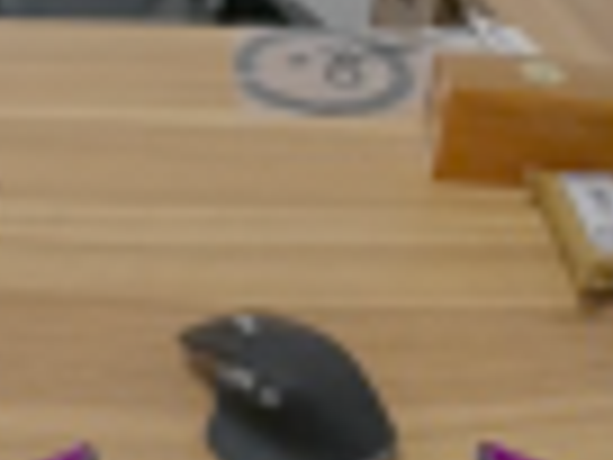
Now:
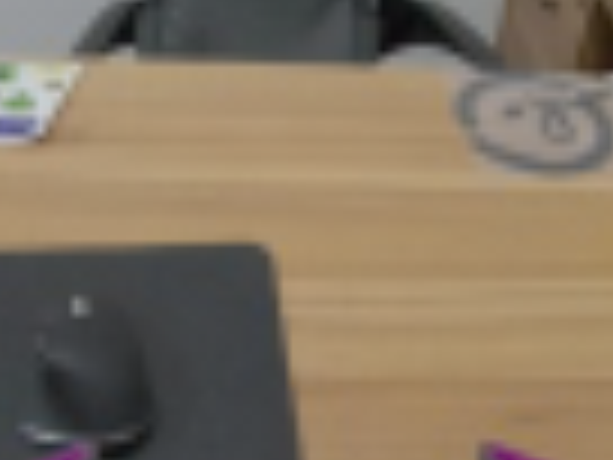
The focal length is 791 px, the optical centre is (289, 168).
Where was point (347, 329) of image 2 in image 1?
[47, 247]
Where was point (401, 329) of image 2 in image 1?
[108, 250]
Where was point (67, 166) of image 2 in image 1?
out of view
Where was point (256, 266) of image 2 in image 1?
out of view
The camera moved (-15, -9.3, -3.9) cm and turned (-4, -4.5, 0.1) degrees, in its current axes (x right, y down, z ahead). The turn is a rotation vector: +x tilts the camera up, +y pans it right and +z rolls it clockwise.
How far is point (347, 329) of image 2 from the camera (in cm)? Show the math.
Match in image 1: (47, 247)
Lens distortion: too large to triangulate
Estimated depth ~ 52.6 cm
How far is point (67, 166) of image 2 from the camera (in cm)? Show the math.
Match in image 1: out of view, so can't triangulate
Estimated depth ~ 65.4 cm
